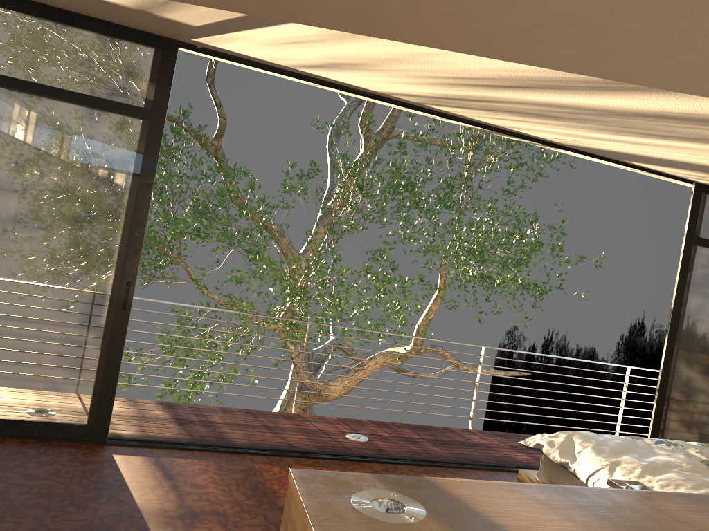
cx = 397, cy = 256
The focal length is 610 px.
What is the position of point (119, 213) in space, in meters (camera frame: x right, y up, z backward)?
(-1.67, 0.25, -3.67)

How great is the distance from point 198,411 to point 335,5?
11.7ft

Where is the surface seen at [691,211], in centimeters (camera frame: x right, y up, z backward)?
(240, 36, -500)

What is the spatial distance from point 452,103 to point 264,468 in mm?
2506

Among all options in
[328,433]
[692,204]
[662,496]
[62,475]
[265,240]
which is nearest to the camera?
[662,496]

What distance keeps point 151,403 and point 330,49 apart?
3.22 meters

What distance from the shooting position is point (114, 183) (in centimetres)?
365

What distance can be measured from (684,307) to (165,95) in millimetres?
4228

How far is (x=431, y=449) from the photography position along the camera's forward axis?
4.76m

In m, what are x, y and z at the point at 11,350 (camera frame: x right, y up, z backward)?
(-2.23, -0.54, -3.53)

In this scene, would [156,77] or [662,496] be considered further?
[156,77]

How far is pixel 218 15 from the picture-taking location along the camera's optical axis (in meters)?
2.53

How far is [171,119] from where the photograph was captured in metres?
11.3

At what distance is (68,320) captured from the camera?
3.61 meters

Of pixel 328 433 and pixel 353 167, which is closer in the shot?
pixel 328 433

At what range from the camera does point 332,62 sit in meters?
3.11

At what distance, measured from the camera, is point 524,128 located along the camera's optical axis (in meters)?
4.03

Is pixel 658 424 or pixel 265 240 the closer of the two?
pixel 658 424

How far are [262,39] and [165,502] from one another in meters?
2.34

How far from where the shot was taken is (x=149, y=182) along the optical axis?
371 cm

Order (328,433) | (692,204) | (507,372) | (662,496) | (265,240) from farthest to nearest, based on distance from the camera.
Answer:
(507,372) > (265,240) > (692,204) > (328,433) > (662,496)

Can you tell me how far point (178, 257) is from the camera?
1028cm

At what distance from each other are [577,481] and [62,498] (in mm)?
2654
